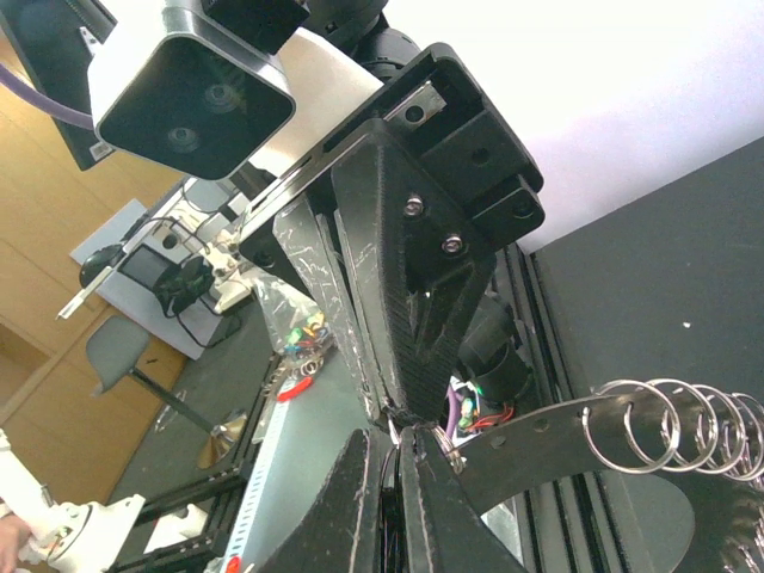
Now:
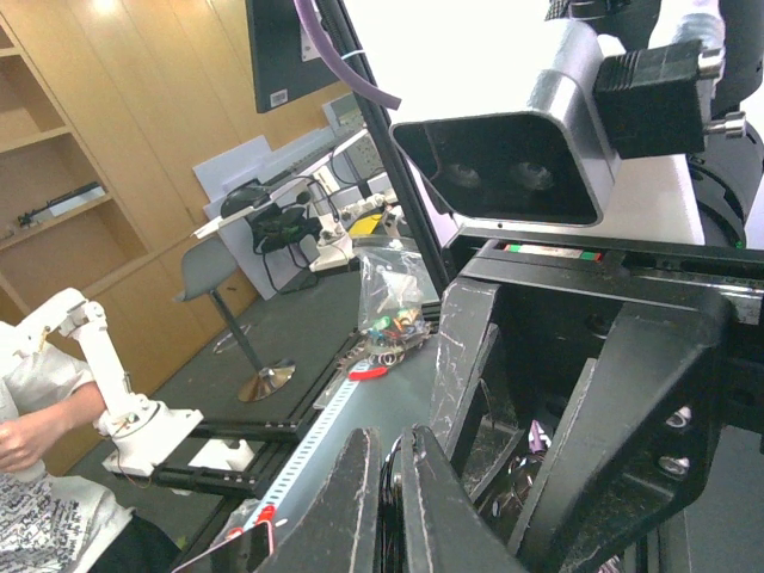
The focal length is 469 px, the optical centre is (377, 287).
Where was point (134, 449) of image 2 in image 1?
[76, 564]
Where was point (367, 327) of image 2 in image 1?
[282, 346]
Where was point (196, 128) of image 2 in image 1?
[58, 212]
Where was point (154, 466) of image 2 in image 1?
[105, 571]
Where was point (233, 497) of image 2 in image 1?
[195, 566]
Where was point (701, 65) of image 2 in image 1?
out of view
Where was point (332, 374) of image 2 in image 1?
[263, 403]
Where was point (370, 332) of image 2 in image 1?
[287, 349]
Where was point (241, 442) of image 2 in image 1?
[189, 507]
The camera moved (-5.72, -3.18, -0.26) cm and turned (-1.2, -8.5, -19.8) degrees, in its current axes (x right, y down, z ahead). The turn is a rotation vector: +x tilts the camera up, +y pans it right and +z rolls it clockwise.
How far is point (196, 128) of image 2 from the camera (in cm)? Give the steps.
Match in image 1: (58, 212)
Lens distortion: small
Without the rotation = (58, 212) rotated by (1.2, 8.5, 19.8) degrees = (190, 123)
Parallax in x = 190 − 196 = -6 px, too small to triangulate
Estimated depth ≈ 365.3 cm
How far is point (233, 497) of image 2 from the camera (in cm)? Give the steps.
Match in image 1: (195, 566)
Lens distortion: small
Without the rotation = (195, 566) rotated by (1.2, 8.5, 19.8) degrees = (196, 477)
Parallax in x = 196 − 233 = -37 px
Pixels from centre = 196 − 377 = -181 px
Depth = (focal length × move right − pixels from centre × move ahead) ÷ parallax = (469 × (-5.72) − (-181) × (-0.26)) ÷ (-37) = (-2682.68 − 47.06) ÷ (-37) = -2729.74 ÷ (-37) = 73.8 cm
